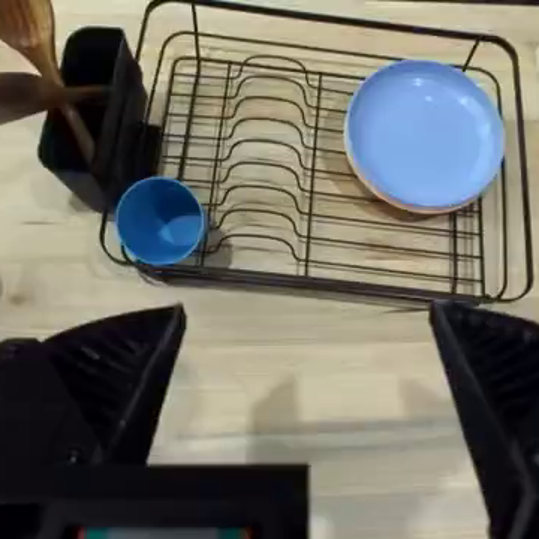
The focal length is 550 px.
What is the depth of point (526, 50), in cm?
70.5
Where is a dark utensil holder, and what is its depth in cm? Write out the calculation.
Pixel: (99, 62)
Edge pixels: (81, 29), (101, 209)
Apparent size = √((101 − 81)² + (209 − 29)²) = 181 px
Real size ≈ 16.9 cm
Depth = focal length × real size ÷ apparent size = 550 × 16.9 ÷ 181 = 51.4 cm
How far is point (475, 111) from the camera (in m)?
0.612
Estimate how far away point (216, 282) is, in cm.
57.9
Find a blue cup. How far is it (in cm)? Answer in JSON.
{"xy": [159, 216], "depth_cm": 54.8}
